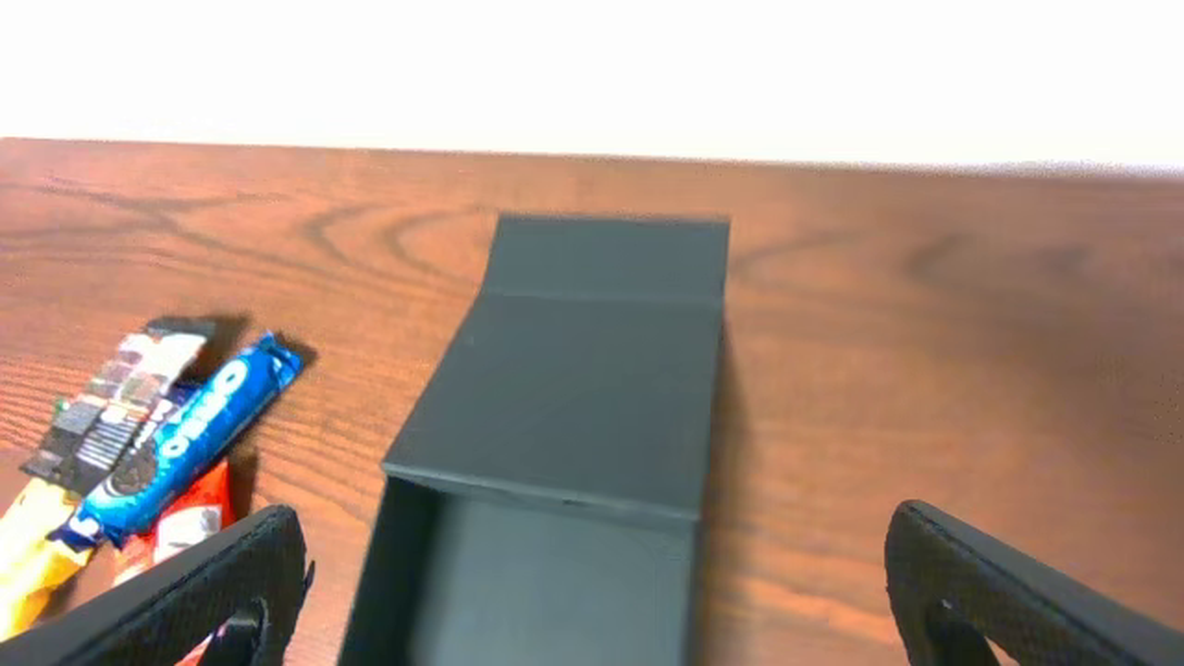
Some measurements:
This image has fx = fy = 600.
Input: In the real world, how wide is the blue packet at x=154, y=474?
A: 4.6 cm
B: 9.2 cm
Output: A: 4.6 cm
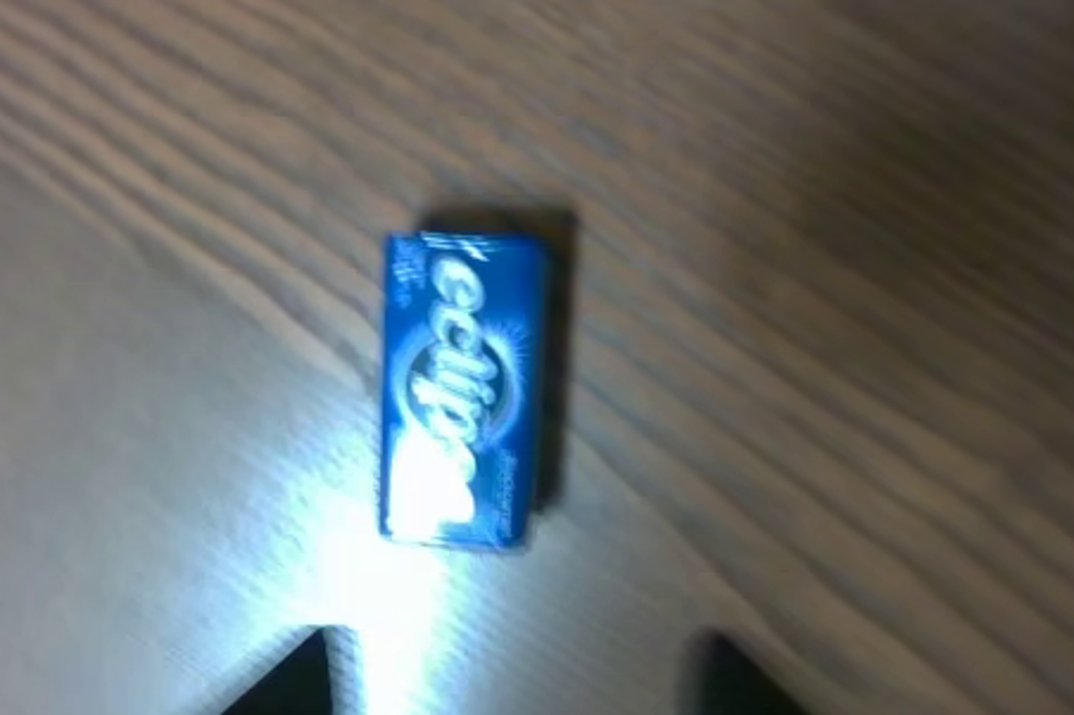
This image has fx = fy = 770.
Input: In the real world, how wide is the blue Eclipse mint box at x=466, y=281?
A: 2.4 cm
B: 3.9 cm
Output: B: 3.9 cm
